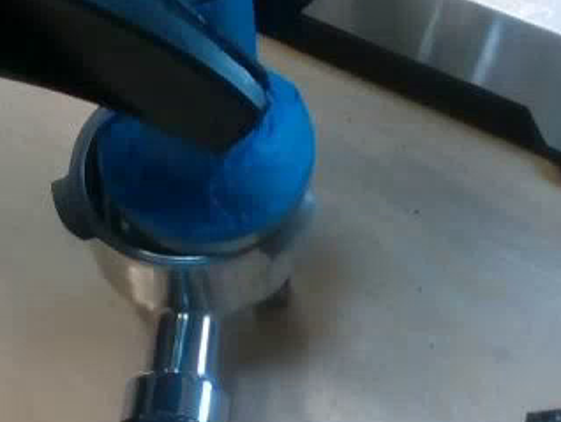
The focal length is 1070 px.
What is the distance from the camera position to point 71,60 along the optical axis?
0.664 feet

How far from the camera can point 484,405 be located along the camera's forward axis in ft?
0.965

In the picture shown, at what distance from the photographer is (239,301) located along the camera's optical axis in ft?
0.872

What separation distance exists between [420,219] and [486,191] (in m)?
0.024

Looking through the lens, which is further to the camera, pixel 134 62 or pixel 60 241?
pixel 60 241

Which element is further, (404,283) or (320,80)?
(320,80)

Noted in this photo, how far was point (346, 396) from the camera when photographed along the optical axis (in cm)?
29.6

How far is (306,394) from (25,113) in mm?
144

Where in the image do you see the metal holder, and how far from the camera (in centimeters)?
(172, 290), 25.7 centimeters

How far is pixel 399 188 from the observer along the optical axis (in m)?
0.343

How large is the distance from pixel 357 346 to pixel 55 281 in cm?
9.3

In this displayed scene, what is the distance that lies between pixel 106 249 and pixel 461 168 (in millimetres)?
140

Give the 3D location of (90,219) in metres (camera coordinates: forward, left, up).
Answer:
(0.251, 0.044, -0.002)

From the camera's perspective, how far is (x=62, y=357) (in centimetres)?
30.5

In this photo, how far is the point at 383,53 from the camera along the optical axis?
351 mm

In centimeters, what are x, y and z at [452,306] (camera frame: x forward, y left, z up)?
(31.5, -5.0, -2.8)

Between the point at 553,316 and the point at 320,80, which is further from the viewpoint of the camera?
the point at 320,80

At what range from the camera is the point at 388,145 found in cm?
35.5
